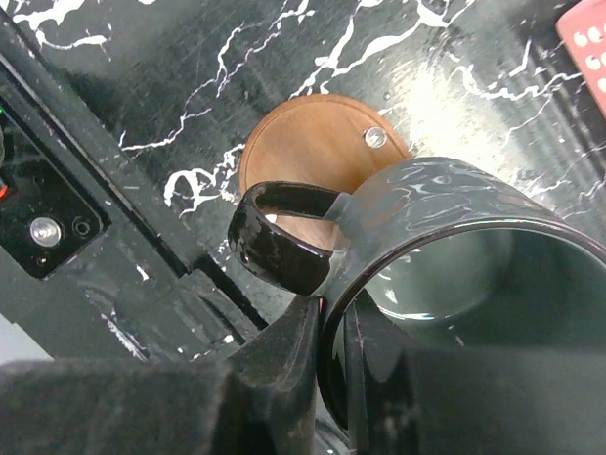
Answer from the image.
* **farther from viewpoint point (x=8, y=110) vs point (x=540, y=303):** Point (x=8, y=110)
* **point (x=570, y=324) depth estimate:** 13.3 centimeters
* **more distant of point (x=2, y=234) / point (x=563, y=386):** Point (x=2, y=234)
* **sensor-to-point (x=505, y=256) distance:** 16.3 centimeters
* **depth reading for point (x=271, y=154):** 24.8 centimeters
